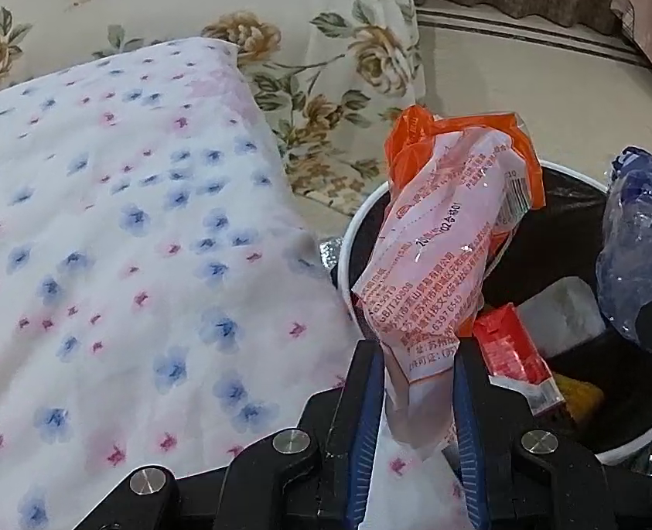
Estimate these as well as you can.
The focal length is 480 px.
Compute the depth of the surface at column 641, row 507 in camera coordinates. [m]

Around 0.057 meters.

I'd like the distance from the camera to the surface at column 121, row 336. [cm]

17.7 centimeters, roughly.

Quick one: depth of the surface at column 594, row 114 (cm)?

It's about 123.2 centimeters away.

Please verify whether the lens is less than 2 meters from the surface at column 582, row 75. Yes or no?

yes

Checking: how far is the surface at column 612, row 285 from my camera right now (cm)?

15.6 centimeters.

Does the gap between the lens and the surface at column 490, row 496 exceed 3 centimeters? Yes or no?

yes

